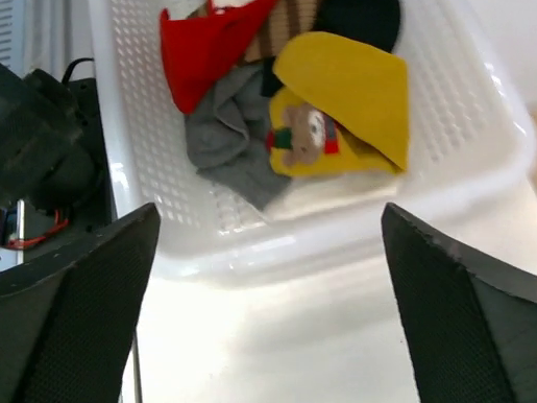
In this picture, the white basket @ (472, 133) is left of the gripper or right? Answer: right
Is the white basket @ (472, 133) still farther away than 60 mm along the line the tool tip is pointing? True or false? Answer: true
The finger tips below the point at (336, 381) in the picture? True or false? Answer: false
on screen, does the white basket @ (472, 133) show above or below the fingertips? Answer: above
